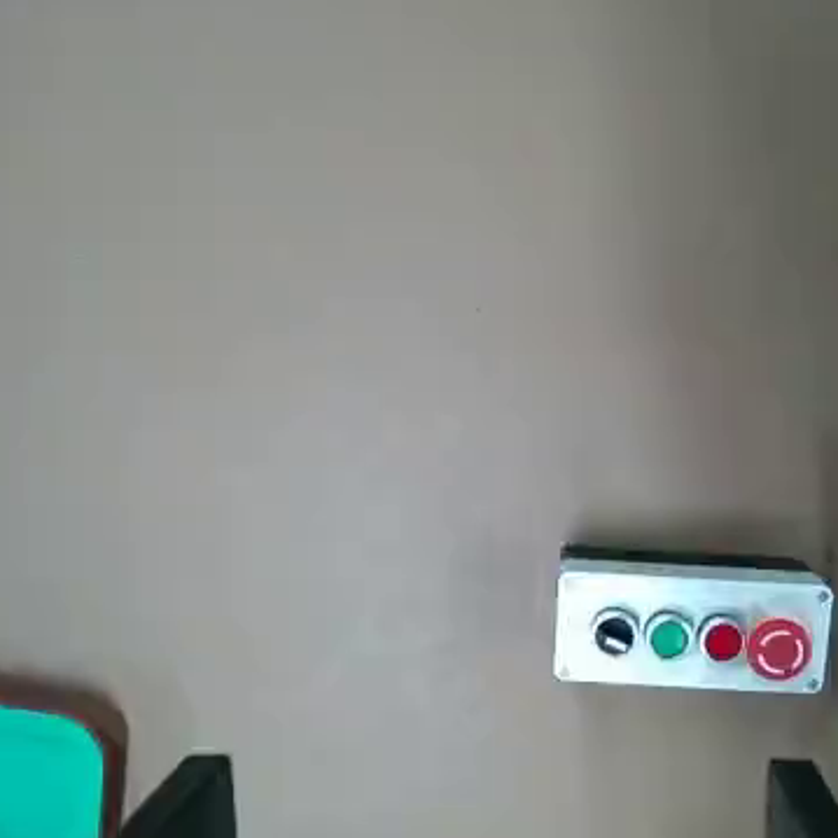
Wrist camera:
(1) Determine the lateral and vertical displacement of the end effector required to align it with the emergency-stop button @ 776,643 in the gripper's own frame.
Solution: 5.3 inches right, 3.8 inches down
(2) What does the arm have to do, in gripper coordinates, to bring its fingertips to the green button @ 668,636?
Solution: 2.8 inches right, 3.7 inches down, 15.4 inches forward
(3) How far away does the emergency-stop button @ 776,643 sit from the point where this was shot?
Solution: 21.5 inches
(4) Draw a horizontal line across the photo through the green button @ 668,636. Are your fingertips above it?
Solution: No
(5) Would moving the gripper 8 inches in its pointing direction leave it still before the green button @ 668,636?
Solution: Yes
